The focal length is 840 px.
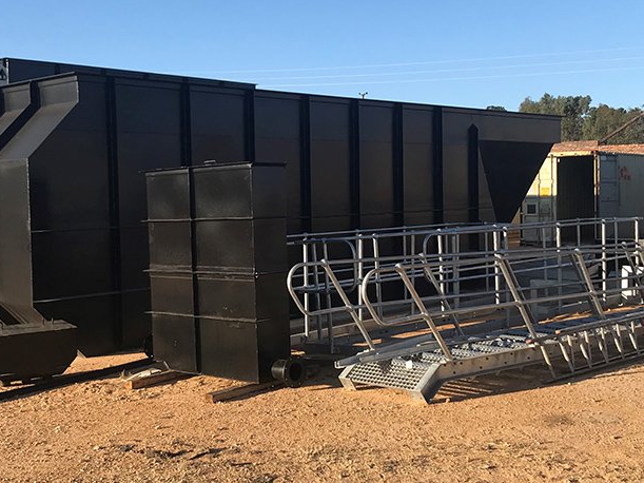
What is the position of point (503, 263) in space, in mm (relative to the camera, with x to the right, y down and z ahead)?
(1776, 211, 8243)

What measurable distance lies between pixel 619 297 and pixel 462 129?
4.06 m

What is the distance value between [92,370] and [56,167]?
2.26 metres

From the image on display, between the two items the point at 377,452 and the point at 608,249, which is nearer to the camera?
the point at 377,452

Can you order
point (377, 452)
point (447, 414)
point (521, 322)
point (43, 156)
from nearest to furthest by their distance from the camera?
point (377, 452), point (447, 414), point (43, 156), point (521, 322)

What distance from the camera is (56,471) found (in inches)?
216

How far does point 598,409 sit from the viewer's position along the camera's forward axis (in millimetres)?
6897

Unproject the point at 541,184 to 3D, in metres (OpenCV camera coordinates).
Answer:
(7.03, -1.84, 26.97)

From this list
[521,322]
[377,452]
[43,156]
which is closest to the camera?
[377,452]

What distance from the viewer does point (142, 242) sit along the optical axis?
10.0 metres

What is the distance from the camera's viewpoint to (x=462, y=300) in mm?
12272

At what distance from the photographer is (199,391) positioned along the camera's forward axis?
7915mm

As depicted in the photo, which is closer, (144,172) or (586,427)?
(586,427)

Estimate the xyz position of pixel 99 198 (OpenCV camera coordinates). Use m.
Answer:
(-2.54, -0.49, 9.62)

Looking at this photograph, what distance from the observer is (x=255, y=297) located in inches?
308

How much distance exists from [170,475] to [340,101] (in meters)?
8.01

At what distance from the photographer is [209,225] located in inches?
321

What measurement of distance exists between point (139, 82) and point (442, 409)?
17.6ft

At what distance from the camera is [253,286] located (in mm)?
7813

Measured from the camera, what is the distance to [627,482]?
5.05 meters

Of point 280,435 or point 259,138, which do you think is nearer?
point 280,435

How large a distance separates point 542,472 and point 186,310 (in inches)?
165

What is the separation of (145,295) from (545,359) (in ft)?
15.3
